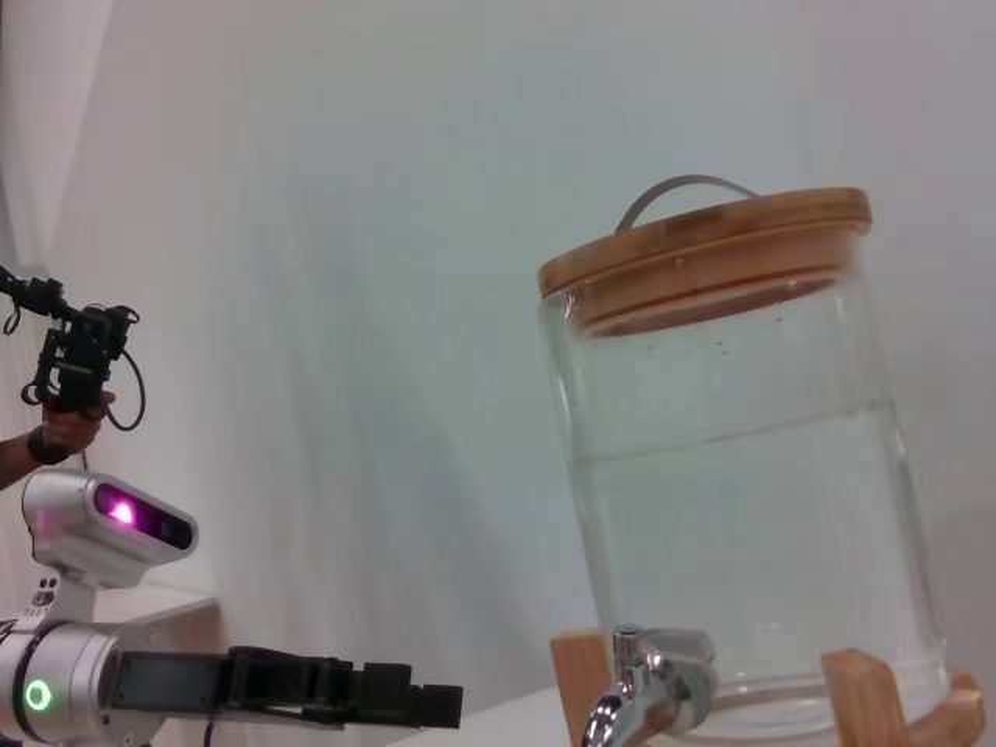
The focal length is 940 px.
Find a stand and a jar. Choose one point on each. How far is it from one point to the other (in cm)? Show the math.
Stand: at (869, 719), depth: about 35.4 cm
Jar: at (738, 459), depth: about 39.8 cm
Gap across the image: about 10.0 cm
Depth gap = 39.8 - 35.4 = 4.4 cm
Distance = sqrt(gap across the image^2 + depth gap^2) = sqrt(10.0^2 + 4.4^2) = 10.9 cm
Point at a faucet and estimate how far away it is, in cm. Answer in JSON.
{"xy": [665, 685], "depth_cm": 39.8}
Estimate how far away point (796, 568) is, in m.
0.39
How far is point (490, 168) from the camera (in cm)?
90.4
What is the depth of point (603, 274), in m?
0.40
